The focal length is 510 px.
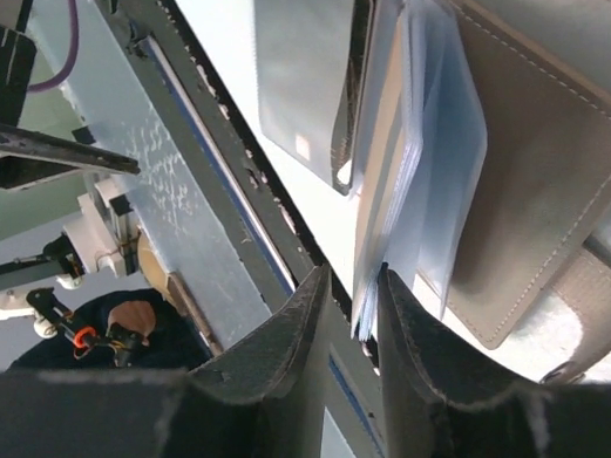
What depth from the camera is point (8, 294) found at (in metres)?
1.01

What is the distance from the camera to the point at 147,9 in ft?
1.13

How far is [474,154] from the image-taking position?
0.13 m

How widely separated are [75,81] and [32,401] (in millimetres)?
757

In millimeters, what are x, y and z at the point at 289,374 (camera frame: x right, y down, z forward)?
(-2, 21, 76)

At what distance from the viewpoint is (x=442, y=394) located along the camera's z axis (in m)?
0.06

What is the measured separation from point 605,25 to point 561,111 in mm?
21

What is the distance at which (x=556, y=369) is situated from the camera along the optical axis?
160 mm

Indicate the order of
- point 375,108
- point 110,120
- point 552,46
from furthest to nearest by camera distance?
point 110,120 > point 375,108 > point 552,46

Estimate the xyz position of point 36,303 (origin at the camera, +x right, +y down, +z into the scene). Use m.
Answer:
(-0.499, 0.140, 1.001)

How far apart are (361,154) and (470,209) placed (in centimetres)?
4.5

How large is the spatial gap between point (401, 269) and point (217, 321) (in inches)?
18.82

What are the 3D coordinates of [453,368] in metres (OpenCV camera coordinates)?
(0.022, 0.021, 0.075)

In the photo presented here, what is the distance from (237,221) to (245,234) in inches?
0.44

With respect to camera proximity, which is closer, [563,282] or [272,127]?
[563,282]

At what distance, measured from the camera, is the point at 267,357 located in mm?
83

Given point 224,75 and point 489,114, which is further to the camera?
point 224,75

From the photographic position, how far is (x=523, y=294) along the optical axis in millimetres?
147

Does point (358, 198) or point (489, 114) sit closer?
point (489, 114)

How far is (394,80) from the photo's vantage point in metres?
0.15

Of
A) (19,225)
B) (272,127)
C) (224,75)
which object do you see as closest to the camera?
(272,127)

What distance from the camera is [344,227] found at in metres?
0.25

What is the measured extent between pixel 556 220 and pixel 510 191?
1.6 cm
